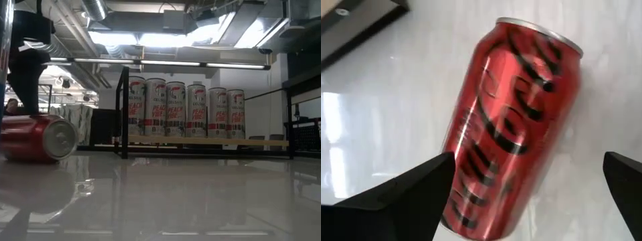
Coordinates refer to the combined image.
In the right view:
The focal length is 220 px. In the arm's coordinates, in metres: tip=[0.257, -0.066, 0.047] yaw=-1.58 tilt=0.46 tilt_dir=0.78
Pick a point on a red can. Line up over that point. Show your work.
Red can: at (509, 130)
Spot straight below the gripper: (527, 159)
Error right in the picture ≈ -0.008 m
Error up in the picture ≈ 0.015 m
Picture right, in the arm's axes = (cos(yaw), sin(yaw)) = (cos(-1.58), sin(-1.58)) = (-0.009, -1.000)
Picture up, in the arm's axes = (-sin(yaw), cos(yaw)) = (1.000, -0.009)
Move = error right × picture right + error up × picture up = -0.008 × (-0.009, -1.000) + 0.015 × (1.000, -0.009) = (0.015, 0.008) m
Goal = tip + move = (0.257, -0.066) + (0.015, 0.008) = (0.272, -0.058) m
Length of the move = √(0.015² + 0.008²) = 0.017 m
Lined up already (within 0.02 m)? 0.017 < 0.02, so yes
